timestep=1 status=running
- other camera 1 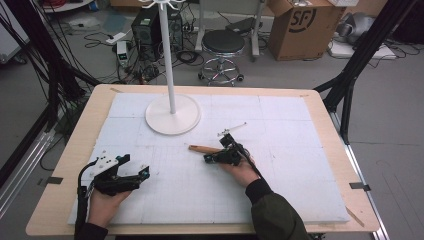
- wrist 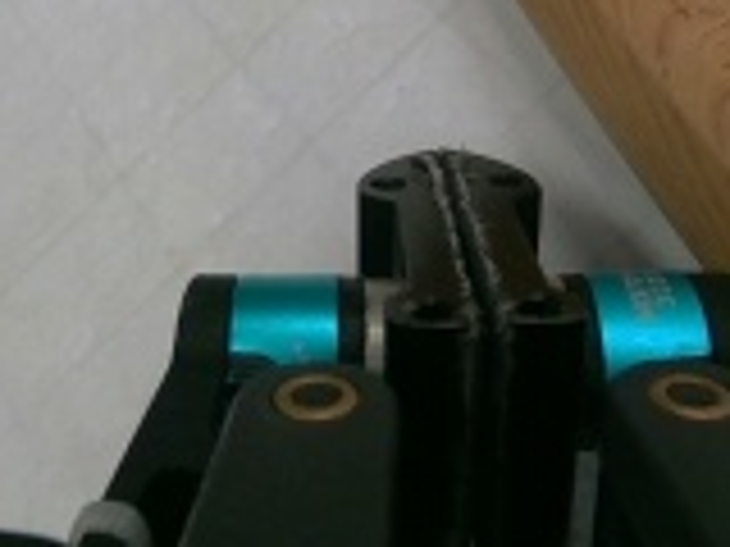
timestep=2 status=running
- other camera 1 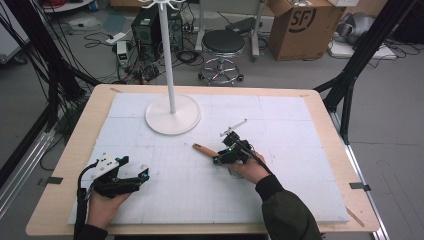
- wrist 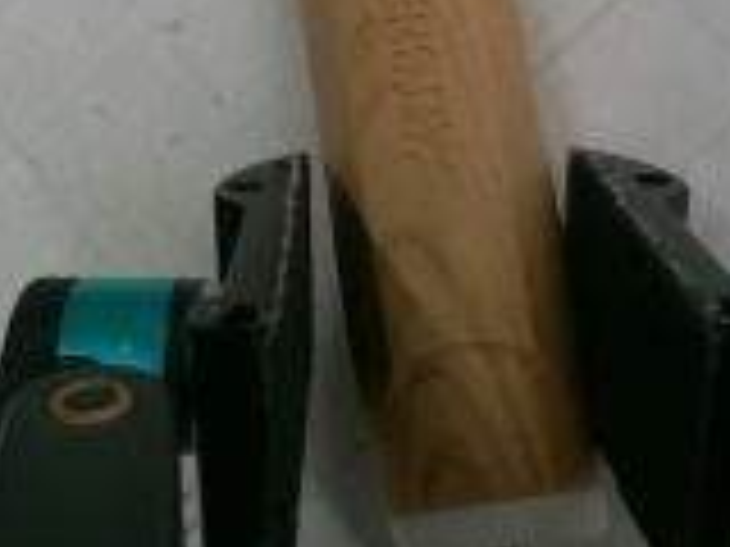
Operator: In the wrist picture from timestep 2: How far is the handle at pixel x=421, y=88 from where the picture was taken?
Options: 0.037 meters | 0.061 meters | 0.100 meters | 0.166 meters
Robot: 0.100 meters
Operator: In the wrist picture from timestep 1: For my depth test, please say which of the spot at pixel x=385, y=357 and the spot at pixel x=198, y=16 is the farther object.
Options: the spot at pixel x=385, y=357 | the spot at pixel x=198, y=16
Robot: the spot at pixel x=198, y=16
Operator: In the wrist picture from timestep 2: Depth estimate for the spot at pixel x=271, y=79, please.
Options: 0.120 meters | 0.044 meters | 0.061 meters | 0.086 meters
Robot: 0.120 meters
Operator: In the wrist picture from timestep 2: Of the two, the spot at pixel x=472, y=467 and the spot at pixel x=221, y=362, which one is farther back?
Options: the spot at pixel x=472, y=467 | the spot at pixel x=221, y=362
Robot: the spot at pixel x=472, y=467
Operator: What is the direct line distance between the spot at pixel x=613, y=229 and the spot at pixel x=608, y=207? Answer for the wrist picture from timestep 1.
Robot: 0.003 meters
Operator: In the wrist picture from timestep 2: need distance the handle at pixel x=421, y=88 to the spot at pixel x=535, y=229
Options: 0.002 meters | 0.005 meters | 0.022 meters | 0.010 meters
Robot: 0.022 meters
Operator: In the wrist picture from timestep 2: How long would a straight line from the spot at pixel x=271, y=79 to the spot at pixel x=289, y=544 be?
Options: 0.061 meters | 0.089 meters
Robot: 0.061 meters
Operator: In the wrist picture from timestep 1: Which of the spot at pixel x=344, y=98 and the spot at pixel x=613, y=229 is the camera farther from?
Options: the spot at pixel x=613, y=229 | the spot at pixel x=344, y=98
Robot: the spot at pixel x=344, y=98
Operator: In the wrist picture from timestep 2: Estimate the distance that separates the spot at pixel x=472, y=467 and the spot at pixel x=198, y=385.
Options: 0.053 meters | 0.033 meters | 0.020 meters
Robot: 0.033 meters
